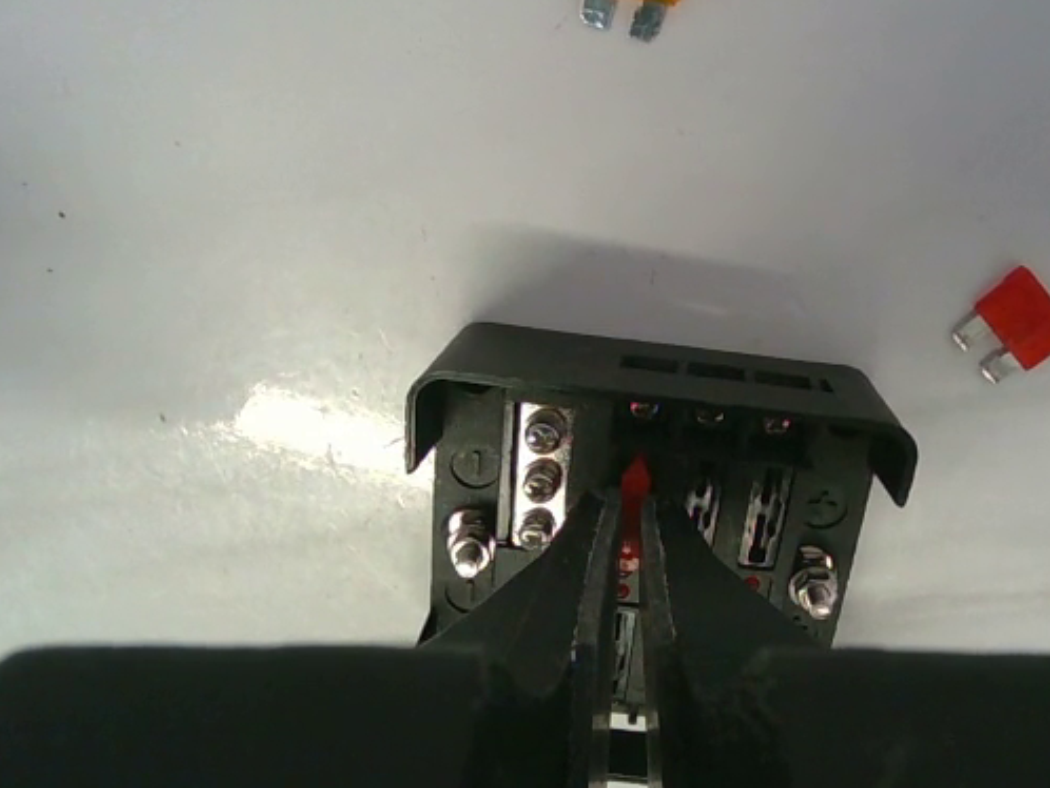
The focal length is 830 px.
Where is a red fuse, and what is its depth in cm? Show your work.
Location: (1021, 327)
Edge pixels: (984, 296), (1038, 363)
Apparent size = √((1038 − 984)² + (363 − 296)²) = 86 px
Actual size ≈ 1.8 cm
Depth = focal length × actual size ÷ apparent size = 830 × 1.8 ÷ 86 = 17.4 cm
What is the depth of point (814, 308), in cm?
16.6
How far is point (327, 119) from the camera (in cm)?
15.3
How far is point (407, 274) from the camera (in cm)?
16.4
